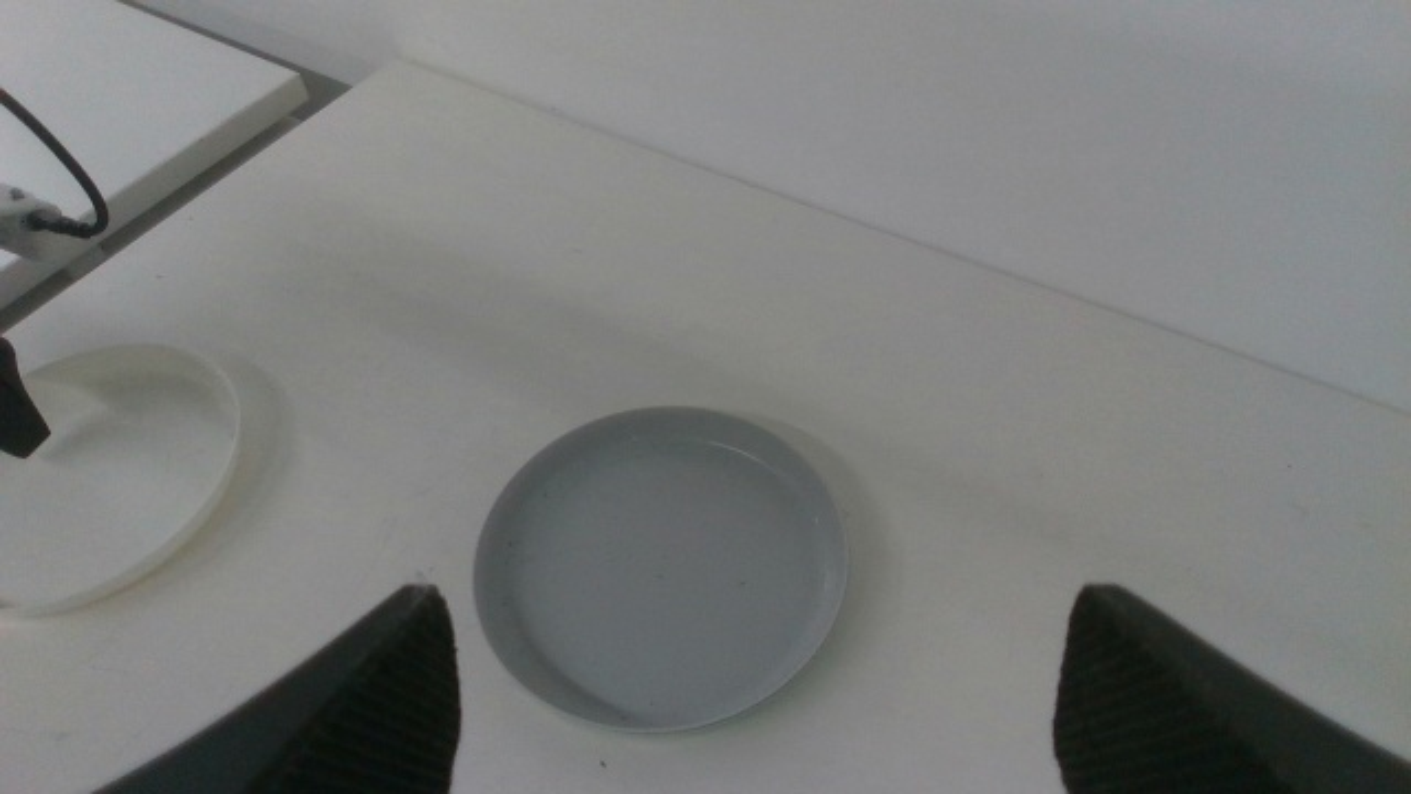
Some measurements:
> Is the light grey bowl near (660, 561) more than 7.8 cm wide, edge to edge? True or false?
true
> Tell me how far into the scene the light grey bowl near (660, 561) sits, measured from the camera. Answer in centimeters. Answer in a sentence.
The distance between the lens and the light grey bowl near (660, 561) is 51.7 cm.
> what is distance of the white bowl near (100, 477) to the camera
Answer in centimeters. Tell me briefly.
The depth at the white bowl near (100, 477) is 57.9 cm.
> i need the depth for the raised white board near (153, 89)
Answer in centimeters. Answer in a sentence.
The raised white board near (153, 89) sits 83.1 cm from the camera.
> How far is the white bowl near (100, 477) to the light grey bowl near (660, 561)? Answer in centimeters. Answer in a sentence.
From the white bowl near (100, 477) to the light grey bowl near (660, 561) it is 33.4 cm.
